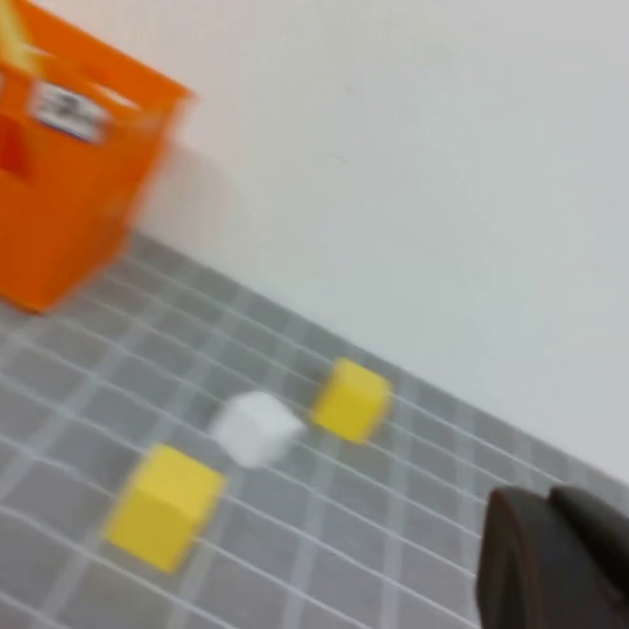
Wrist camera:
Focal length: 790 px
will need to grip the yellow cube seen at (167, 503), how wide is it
1.4 inches
